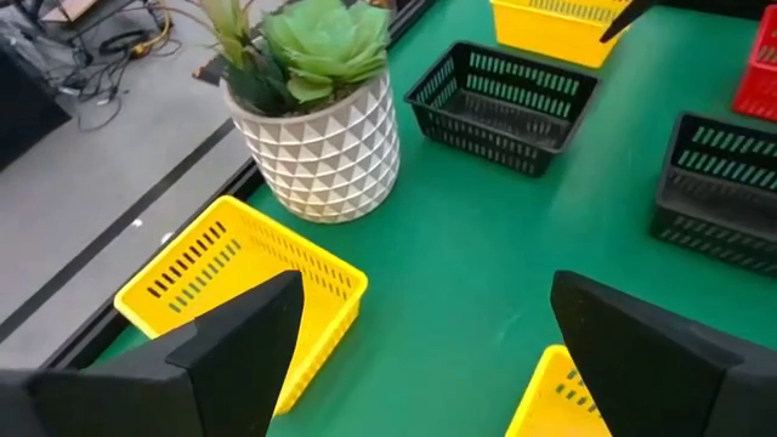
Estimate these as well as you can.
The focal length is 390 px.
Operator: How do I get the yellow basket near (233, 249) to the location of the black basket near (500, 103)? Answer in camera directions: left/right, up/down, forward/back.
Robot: 25.9 centimetres right, 15.3 centimetres up, 7.9 centimetres forward.
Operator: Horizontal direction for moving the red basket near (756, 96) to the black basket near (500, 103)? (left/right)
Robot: Left.
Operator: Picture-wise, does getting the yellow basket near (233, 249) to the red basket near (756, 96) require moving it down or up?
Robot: Up.
